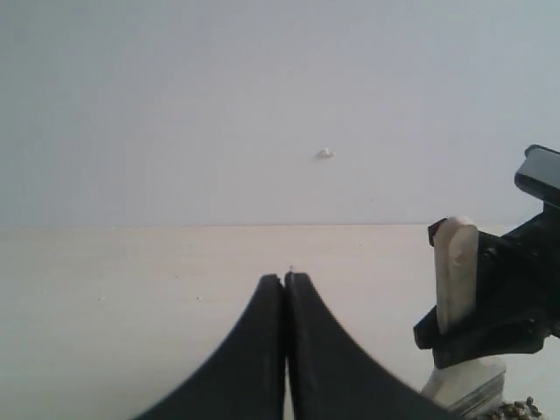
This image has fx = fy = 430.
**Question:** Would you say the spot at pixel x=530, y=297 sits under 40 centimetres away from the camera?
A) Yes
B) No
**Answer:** A

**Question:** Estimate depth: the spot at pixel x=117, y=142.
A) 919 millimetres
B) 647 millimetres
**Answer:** B

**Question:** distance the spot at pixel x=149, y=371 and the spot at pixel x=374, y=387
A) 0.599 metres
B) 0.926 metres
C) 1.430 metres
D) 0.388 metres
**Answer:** D

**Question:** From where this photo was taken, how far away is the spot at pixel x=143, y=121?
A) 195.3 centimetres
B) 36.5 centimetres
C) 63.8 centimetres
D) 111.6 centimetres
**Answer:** C

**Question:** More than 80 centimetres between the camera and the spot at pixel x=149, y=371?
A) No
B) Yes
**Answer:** A

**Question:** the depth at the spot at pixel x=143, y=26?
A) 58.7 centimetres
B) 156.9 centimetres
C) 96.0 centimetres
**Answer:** A

